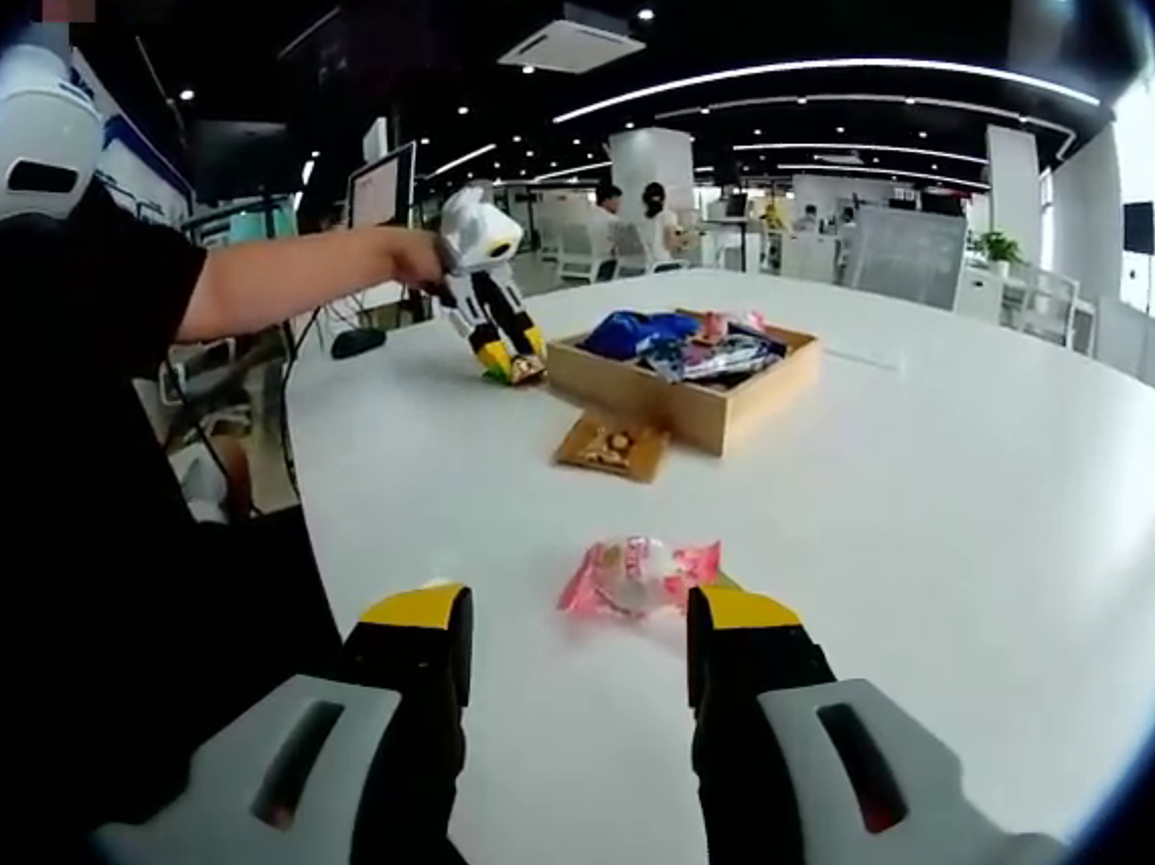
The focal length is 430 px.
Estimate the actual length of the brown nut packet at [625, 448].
70mm
